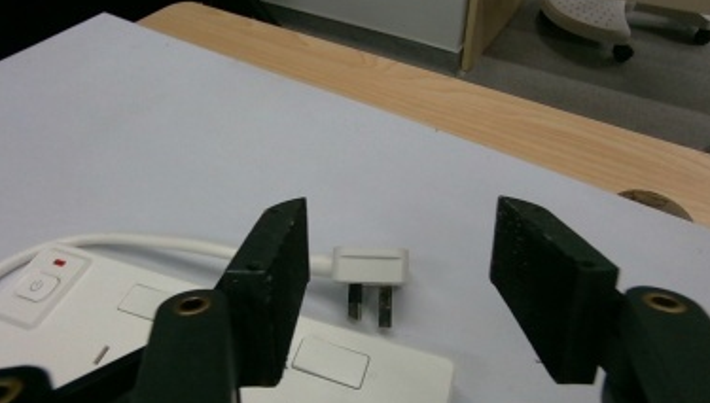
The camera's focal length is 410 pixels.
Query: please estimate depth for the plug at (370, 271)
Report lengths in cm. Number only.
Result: 18.5
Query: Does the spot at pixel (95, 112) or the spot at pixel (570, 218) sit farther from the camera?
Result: spot at pixel (95, 112)
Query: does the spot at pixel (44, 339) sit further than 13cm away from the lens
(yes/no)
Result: Yes.
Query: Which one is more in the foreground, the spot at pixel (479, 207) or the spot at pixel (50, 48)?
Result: spot at pixel (479, 207)
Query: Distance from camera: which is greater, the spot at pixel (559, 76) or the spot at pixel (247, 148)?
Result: spot at pixel (559, 76)
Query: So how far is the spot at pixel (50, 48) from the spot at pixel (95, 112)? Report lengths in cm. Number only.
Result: 14.5
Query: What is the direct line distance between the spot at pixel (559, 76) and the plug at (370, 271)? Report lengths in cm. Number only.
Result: 145.7
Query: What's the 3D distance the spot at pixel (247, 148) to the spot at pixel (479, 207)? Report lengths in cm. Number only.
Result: 16.5
